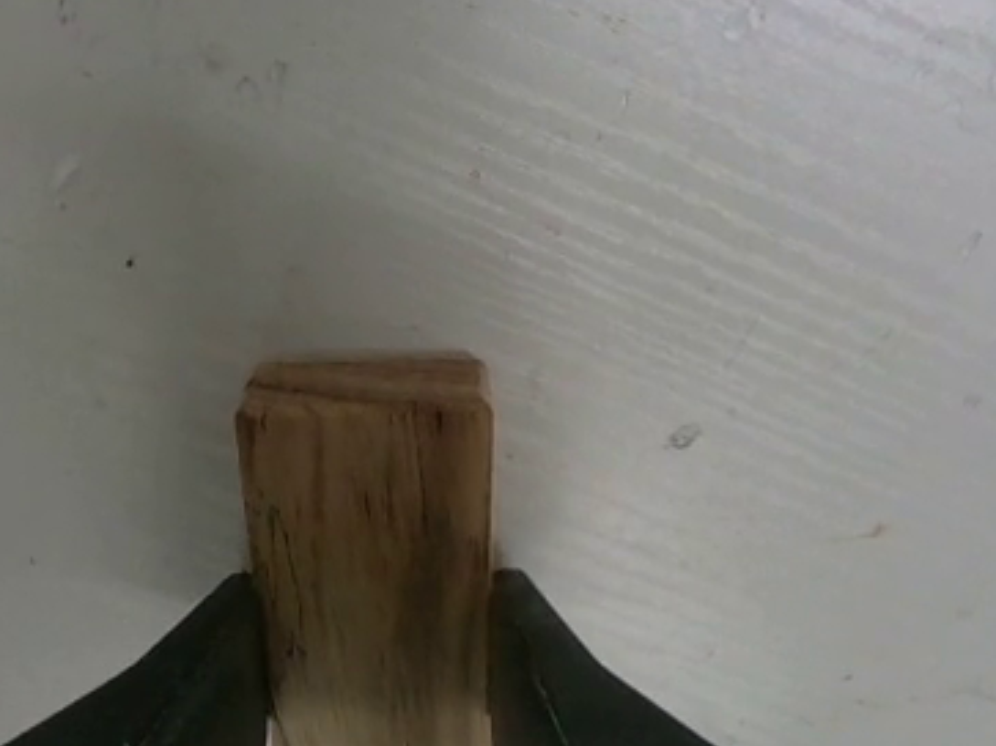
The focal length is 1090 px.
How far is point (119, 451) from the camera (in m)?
0.140
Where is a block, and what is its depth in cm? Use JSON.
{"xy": [363, 453], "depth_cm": 12.6}
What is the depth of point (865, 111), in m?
0.123
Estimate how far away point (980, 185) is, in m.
0.127
